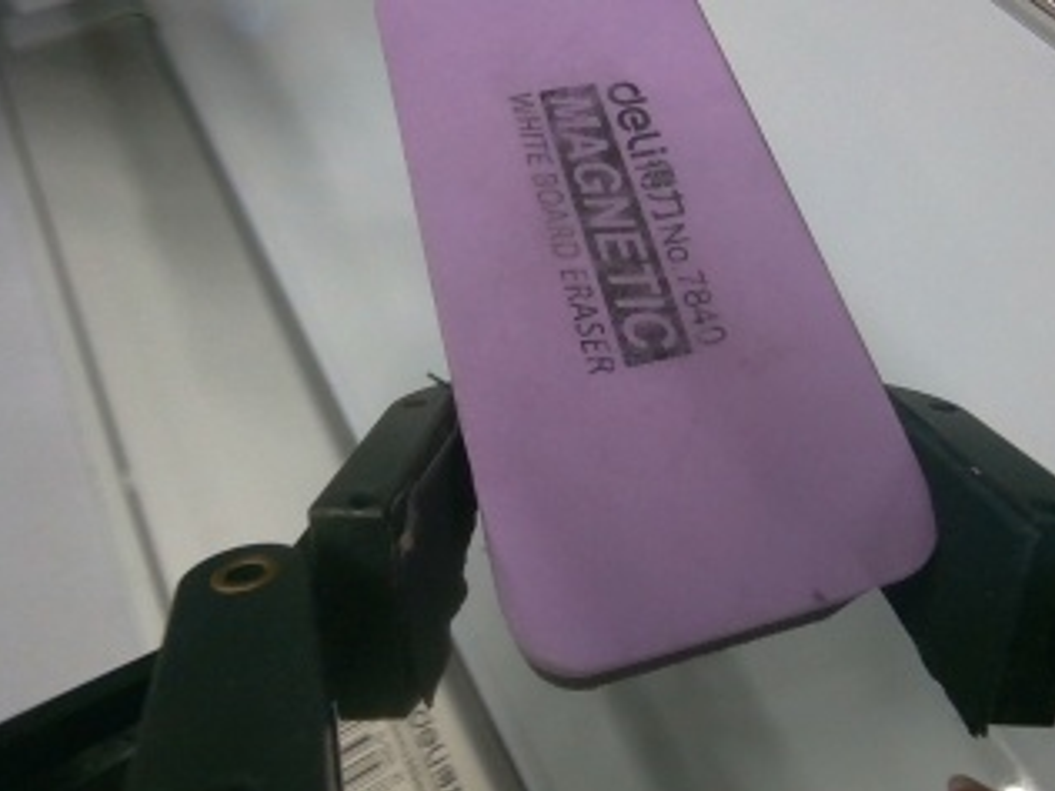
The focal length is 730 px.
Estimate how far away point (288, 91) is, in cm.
21.7
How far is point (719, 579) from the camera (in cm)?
7.0
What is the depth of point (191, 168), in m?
0.204
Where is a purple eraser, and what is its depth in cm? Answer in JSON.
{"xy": [699, 475], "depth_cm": 7.3}
